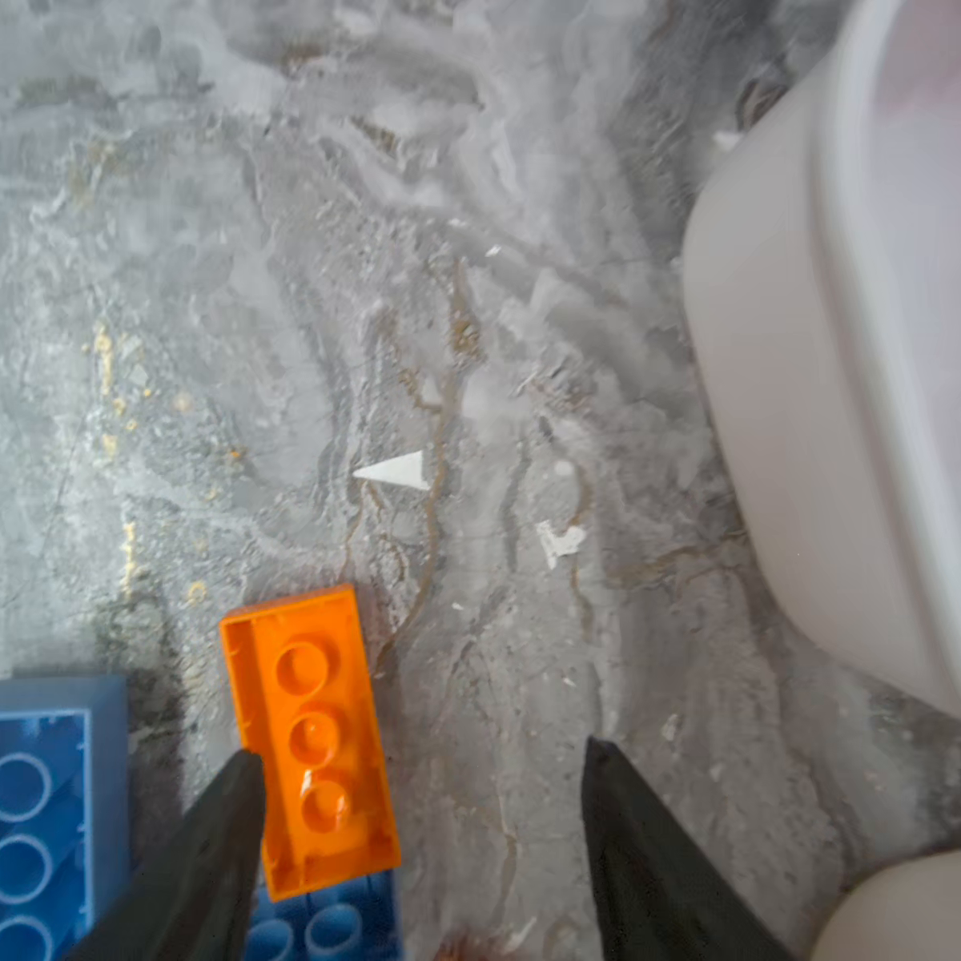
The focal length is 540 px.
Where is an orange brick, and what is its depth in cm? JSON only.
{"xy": [295, 652], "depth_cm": 13.0}
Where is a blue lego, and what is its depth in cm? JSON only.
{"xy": [28, 745], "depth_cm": 11.6}
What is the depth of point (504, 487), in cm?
14.7
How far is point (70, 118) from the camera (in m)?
0.133
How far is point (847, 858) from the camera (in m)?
0.160
